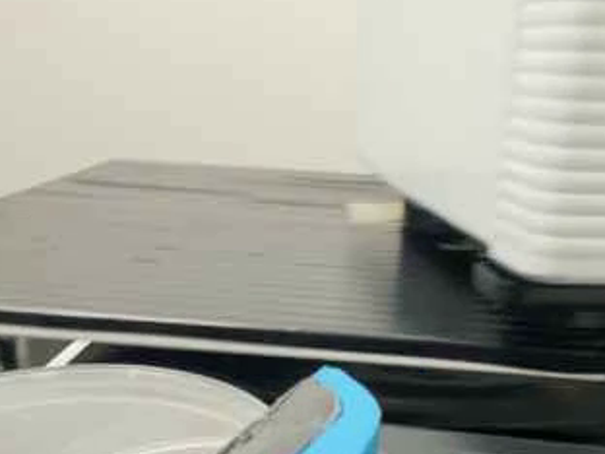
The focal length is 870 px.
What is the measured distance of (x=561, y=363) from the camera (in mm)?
362

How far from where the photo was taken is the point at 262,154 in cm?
101.2

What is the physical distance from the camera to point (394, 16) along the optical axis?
546 mm

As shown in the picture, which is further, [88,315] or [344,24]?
[344,24]

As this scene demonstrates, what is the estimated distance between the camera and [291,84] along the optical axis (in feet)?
3.256

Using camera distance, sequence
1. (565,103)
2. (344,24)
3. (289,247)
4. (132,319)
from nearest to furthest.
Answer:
1. (565,103)
2. (132,319)
3. (289,247)
4. (344,24)

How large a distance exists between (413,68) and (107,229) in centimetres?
23.5

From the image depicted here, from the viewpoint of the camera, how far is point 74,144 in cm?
103.6

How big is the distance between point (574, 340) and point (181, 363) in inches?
6.85

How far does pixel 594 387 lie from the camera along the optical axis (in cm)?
36.2

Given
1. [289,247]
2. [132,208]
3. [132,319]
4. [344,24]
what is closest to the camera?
[132,319]

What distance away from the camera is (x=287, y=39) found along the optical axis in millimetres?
983

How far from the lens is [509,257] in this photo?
0.313 metres

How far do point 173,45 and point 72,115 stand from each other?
0.144 meters

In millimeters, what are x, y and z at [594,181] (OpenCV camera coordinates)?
(95, -15, 286)

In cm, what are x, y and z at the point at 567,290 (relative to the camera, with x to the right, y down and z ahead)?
(9.5, 2.3, 31.2)

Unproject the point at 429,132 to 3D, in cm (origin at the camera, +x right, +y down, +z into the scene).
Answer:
(6.5, -4.8, 45.0)

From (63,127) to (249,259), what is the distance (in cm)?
58.4

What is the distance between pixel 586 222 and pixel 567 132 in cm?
3.0

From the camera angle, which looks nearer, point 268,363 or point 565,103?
point 565,103

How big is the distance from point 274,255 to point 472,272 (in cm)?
11.9

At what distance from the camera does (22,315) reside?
389 millimetres
